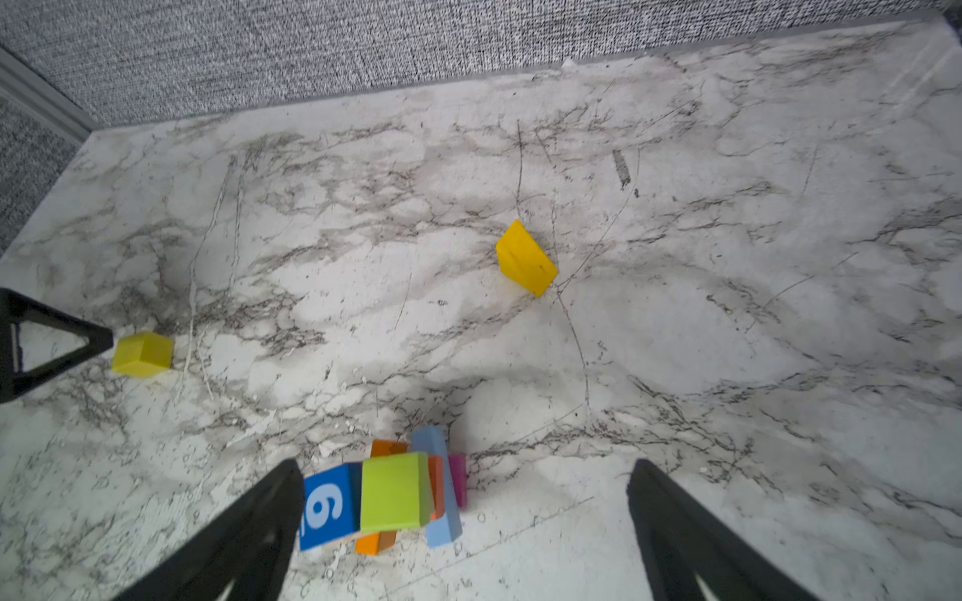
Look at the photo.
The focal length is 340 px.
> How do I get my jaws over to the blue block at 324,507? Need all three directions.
Left 0.069 m; down 0.078 m; forward 0.042 m.
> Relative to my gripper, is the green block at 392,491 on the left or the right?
Left.
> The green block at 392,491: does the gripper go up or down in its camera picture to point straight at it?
Down.
